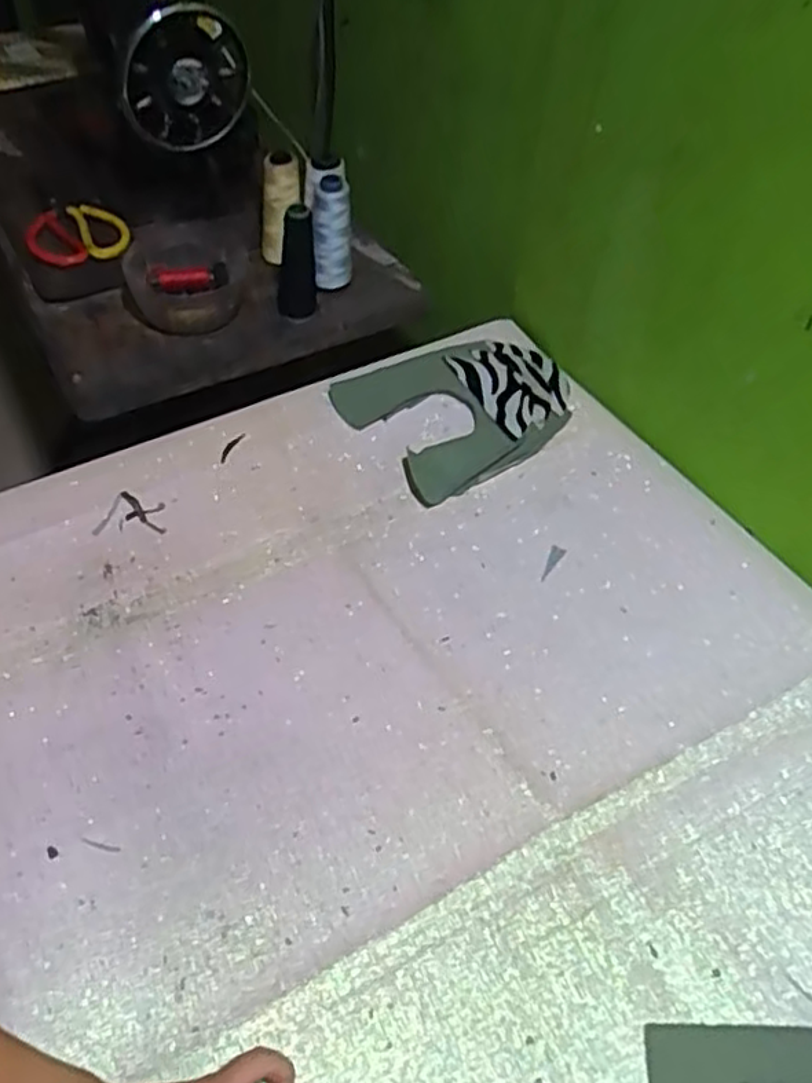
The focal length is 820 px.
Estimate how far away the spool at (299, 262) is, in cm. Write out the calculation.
Endpoints: (297, 203), (297, 320)
Real size: about 11.6 cm
Size in pixels = 320 - 203 = 117 px
Depth = focal length * real size / size in pixels = 820 * 11.6 / 117 = 81.3 cm
